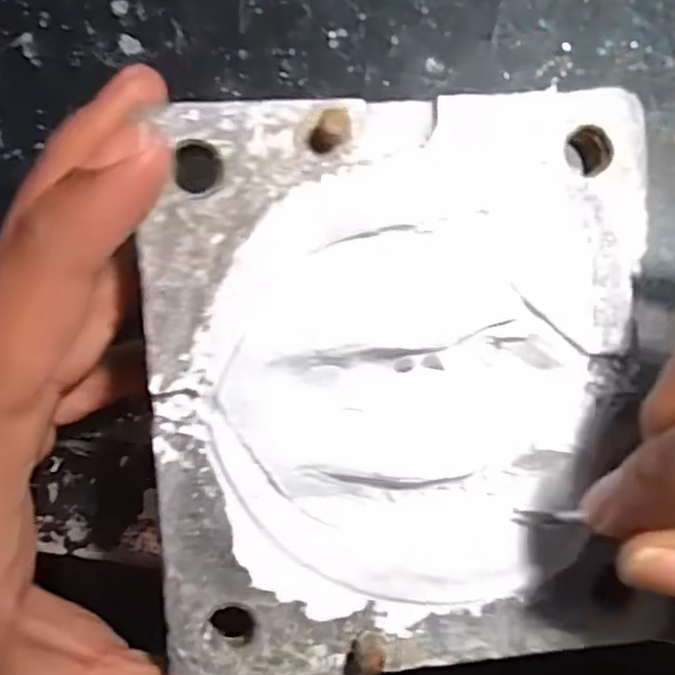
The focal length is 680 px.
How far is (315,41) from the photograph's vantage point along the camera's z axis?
216 millimetres

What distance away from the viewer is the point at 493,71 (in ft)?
0.697

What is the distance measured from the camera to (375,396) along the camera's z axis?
0.154m

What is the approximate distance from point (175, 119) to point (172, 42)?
8.8 cm

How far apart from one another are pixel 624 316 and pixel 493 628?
7.7cm

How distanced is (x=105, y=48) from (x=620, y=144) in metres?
0.157

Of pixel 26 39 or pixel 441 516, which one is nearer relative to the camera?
pixel 441 516

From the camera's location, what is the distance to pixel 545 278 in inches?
6.04

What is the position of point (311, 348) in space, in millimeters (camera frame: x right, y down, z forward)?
(-6, 2, 146)

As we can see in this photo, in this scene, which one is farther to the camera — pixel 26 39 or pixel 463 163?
pixel 26 39

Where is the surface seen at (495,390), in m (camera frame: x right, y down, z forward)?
(0.037, 0.012, 0.156)

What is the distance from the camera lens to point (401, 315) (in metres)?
0.148

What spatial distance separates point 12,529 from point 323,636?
0.069 meters

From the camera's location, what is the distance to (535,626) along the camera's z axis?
154mm

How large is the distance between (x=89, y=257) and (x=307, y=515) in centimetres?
7.5

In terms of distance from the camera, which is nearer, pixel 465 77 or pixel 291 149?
pixel 291 149

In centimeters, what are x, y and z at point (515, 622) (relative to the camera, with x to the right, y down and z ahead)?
(4.1, 6.5, 15.3)

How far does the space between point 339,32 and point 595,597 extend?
178 millimetres

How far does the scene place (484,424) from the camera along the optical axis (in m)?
0.155

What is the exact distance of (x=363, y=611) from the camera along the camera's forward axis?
14.9cm

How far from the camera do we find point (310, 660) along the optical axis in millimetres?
148
